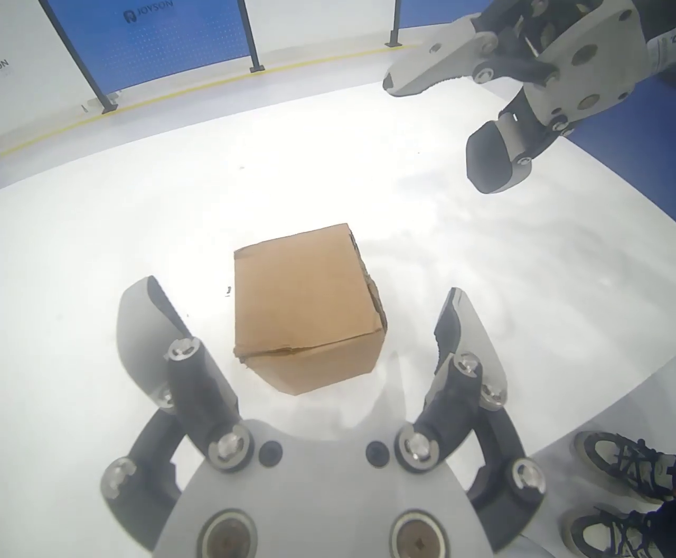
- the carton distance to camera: 142 millimetres.
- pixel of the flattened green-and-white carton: Can't see any flattened green-and-white carton.
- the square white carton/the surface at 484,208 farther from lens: Not in this picture.
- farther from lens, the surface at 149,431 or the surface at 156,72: The surface at 156,72.
